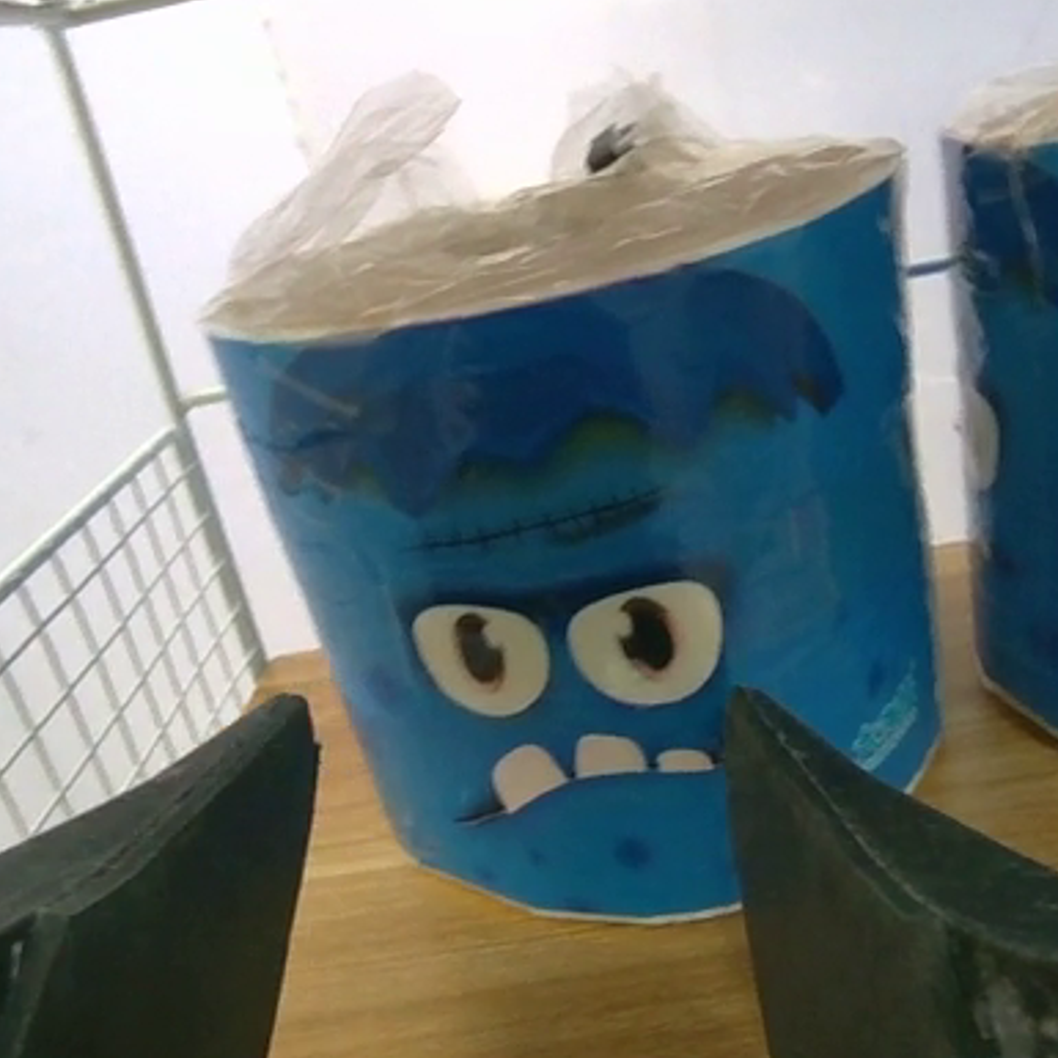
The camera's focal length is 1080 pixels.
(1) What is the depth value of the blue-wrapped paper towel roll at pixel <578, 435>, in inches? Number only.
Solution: 5.1
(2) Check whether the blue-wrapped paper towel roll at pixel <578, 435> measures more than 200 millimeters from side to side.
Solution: no
